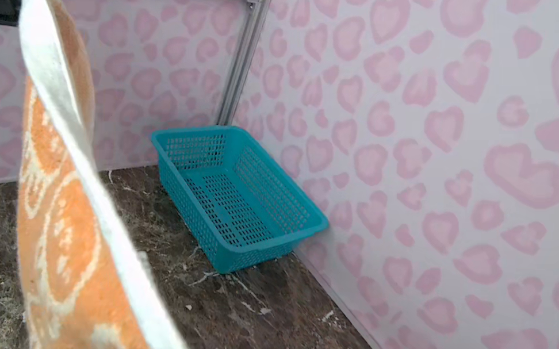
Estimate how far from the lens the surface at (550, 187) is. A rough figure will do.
Around 22in
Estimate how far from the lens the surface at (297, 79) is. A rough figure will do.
Around 34in
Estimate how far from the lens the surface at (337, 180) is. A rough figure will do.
Around 32in
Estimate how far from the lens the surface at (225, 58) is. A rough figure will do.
Around 37in
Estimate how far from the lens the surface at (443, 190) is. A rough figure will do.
Around 26in
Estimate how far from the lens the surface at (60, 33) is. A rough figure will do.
Around 6in
